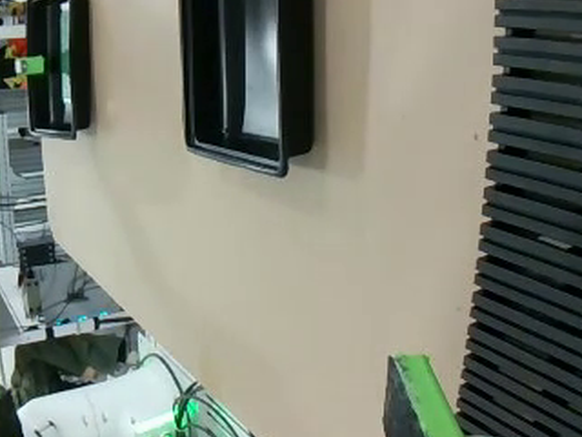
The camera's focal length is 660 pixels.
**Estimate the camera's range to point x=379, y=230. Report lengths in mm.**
367 millimetres

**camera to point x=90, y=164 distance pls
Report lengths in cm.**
79.6 centimetres

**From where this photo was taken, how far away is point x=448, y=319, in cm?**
33.2 centimetres

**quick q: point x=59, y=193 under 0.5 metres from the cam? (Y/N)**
N

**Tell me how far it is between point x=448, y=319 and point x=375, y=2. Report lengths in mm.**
171 millimetres

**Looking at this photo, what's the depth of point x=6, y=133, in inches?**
90.0 inches

